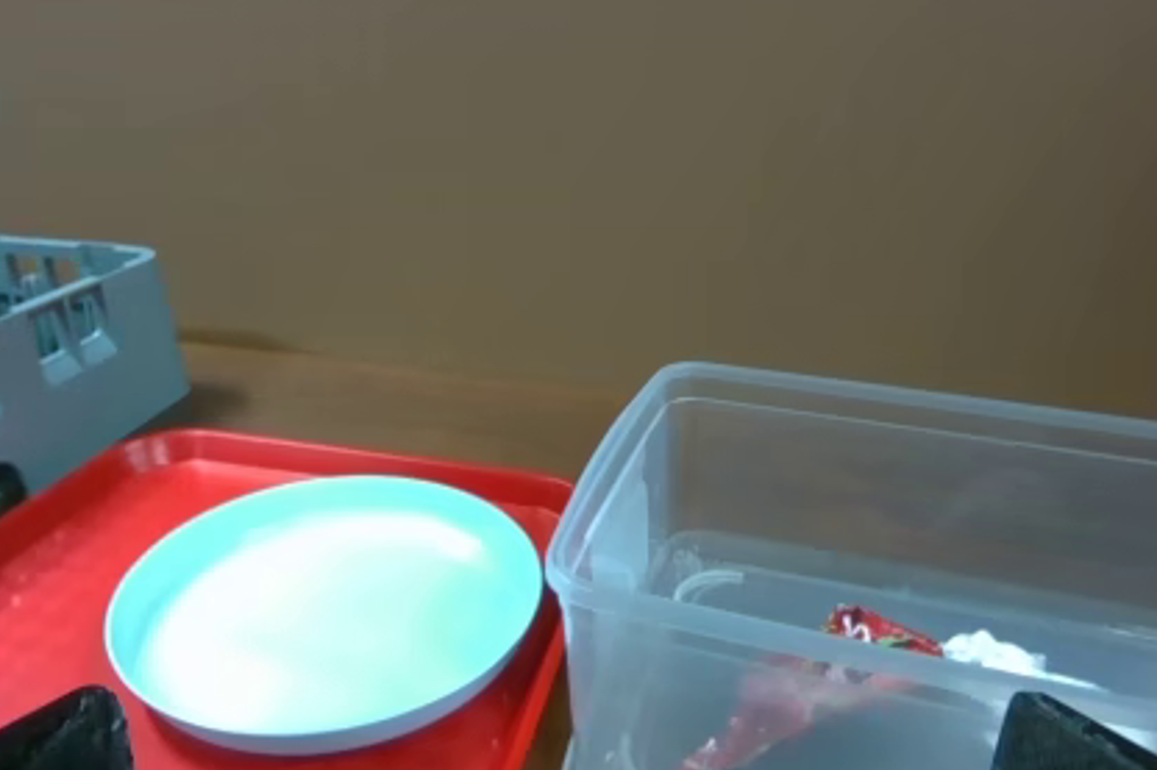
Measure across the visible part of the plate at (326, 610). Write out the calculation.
True span: about 17.6 cm
Opposite edges: (109, 614), (532, 614)
Apparent span = 532 - 109 = 423 px
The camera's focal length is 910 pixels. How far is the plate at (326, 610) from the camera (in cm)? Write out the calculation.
Distance from the camera = focal length * true span / apparent span = 910 * 17.6 / 423 = 37.9 cm
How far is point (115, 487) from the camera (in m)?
0.504
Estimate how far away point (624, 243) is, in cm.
59.7
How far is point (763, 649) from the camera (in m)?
0.245
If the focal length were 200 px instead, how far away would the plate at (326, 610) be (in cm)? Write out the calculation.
Distance from the camera = focal length * true span / apparent span = 200 * 17.6 / 423 = 8.3 cm
